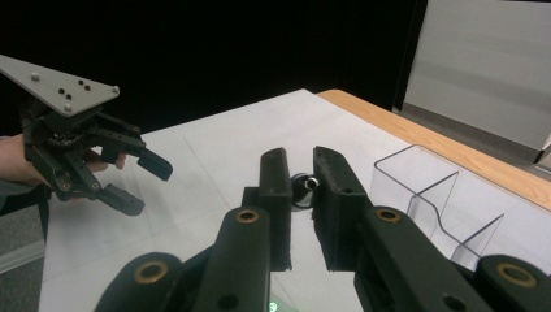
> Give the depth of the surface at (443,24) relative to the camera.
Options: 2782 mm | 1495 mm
1495 mm
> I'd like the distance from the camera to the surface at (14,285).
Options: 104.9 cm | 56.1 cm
104.9 cm
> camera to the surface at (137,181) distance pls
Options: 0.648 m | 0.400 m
0.400 m
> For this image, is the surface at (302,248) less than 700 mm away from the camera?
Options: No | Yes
Yes
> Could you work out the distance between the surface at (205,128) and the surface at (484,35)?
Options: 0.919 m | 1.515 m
1.515 m
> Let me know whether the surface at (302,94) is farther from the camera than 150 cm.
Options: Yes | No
No
